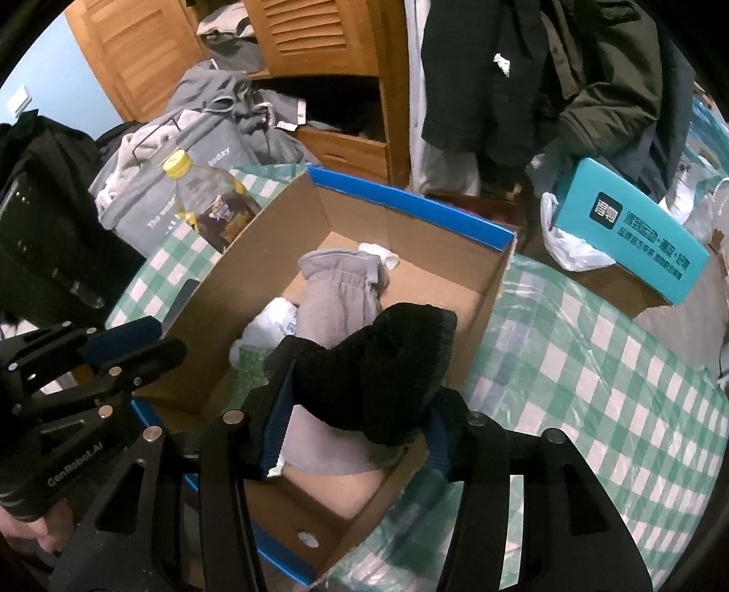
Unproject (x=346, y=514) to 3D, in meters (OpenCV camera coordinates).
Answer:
(-0.007, 0.211, 0.209)

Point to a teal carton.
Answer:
(638, 228)

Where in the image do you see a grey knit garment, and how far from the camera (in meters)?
(337,301), 0.243 meters

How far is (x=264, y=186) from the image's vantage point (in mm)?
432

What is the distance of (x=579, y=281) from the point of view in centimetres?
41.8

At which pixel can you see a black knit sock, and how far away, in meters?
(378,364), 0.092 meters

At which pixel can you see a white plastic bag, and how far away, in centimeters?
(274,324), 27.6 centimeters

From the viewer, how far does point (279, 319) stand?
10.95 inches

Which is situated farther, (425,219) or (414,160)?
(414,160)

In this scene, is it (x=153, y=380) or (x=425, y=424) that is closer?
(x=425, y=424)

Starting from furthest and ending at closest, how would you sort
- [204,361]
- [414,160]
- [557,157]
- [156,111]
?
[156,111] > [414,160] > [557,157] > [204,361]

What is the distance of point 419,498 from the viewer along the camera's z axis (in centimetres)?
20.0

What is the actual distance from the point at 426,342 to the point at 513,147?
478 mm

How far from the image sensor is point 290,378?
101mm

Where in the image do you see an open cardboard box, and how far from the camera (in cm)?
(410,201), 23.6 cm

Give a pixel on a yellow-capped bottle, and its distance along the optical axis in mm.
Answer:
(210,205), 255 mm

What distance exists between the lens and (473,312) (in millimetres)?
283

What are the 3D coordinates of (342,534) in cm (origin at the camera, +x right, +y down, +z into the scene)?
(-1.0, 22.8, 19.4)

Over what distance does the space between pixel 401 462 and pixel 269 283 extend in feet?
0.76

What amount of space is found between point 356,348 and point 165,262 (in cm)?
45.4

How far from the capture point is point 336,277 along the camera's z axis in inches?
10.06

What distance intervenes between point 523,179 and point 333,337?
2.541ft

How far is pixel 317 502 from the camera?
0.717ft
